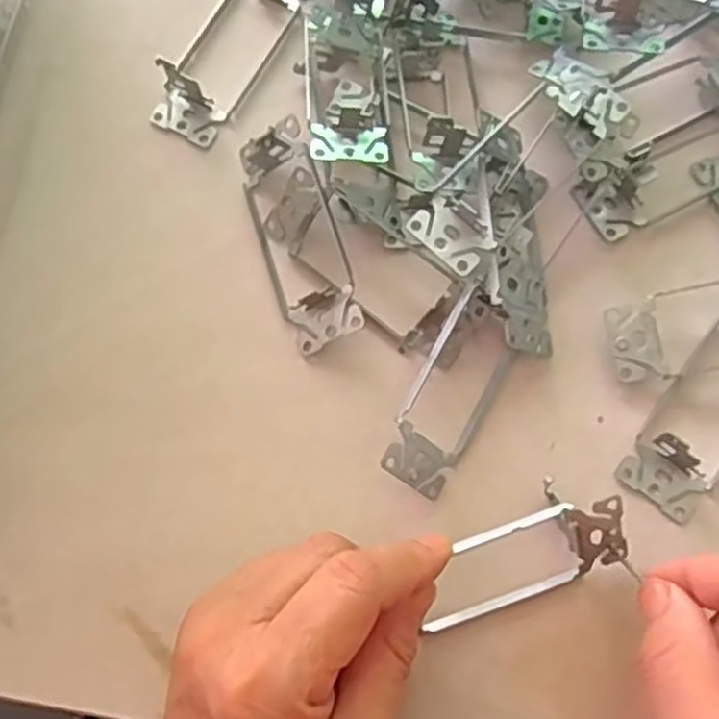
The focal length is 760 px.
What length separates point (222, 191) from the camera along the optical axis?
0.349 meters

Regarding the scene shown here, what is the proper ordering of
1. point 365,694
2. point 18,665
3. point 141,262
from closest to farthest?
1. point 365,694
2. point 18,665
3. point 141,262

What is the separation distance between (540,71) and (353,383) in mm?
165

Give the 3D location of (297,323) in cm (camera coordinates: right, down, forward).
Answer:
(-2.7, -1.6, 32.9)

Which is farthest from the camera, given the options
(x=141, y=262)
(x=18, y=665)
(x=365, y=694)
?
(x=141, y=262)

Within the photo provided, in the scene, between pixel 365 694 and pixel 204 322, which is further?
pixel 204 322

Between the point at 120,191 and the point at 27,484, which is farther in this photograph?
the point at 120,191

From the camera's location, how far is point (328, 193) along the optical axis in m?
0.330

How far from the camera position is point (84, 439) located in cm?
32.3

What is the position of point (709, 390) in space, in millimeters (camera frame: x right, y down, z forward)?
(146, 13, 318)

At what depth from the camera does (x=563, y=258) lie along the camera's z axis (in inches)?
13.15

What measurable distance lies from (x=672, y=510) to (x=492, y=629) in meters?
0.087

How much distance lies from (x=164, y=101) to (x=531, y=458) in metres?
0.237

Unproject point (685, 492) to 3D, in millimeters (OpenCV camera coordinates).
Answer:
(133, 54, 308)

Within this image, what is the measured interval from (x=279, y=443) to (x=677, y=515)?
165mm

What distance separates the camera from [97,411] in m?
0.326

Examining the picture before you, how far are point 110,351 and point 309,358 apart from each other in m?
0.090

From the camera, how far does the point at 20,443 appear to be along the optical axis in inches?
12.75

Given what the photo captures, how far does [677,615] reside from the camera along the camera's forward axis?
0.828ft

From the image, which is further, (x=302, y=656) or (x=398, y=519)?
(x=398, y=519)

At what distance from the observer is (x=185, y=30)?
376 mm

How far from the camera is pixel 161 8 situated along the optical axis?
0.378 meters

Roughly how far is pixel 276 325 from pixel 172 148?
0.333ft
